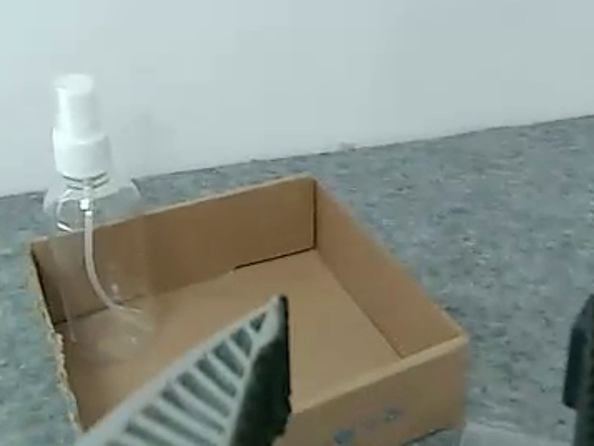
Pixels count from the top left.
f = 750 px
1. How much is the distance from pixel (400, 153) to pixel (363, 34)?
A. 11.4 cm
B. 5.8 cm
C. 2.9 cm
A. 11.4 cm
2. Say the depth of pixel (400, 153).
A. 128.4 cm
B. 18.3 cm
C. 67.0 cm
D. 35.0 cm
C. 67.0 cm
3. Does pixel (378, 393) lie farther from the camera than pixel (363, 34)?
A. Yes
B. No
B. No
